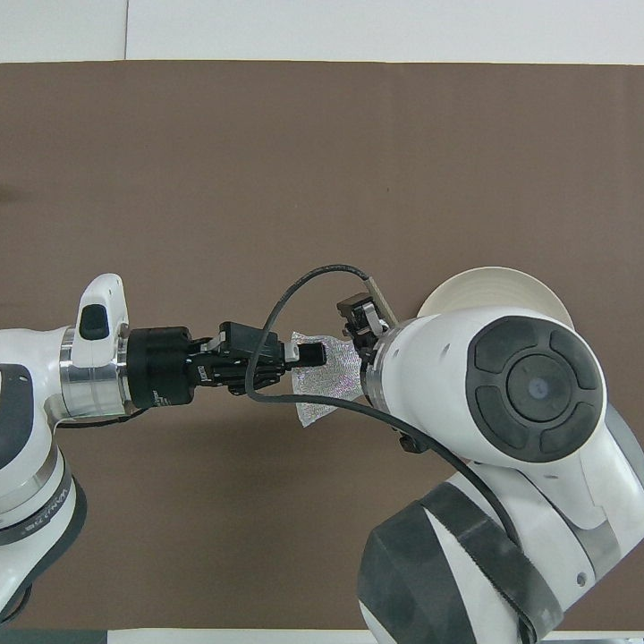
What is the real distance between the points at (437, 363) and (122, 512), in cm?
67.4
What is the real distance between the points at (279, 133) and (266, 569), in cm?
60.7
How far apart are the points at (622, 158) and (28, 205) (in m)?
0.858
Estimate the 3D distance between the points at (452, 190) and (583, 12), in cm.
33.9
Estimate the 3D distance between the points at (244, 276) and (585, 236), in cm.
49.0
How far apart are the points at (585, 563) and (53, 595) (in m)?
0.764
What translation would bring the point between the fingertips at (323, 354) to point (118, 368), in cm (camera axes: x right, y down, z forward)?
-17.4, 0.9, -6.6
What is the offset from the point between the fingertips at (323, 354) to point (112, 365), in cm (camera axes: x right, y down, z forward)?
-17.6, 0.5, -7.4
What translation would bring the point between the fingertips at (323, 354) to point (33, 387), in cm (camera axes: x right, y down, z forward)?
-23.0, 2.2, -9.9
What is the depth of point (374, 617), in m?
0.322
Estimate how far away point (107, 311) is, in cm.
52.3
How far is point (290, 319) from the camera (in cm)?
85.9
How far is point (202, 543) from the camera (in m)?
0.822
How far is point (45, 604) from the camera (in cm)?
81.0
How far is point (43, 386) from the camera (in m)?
0.517
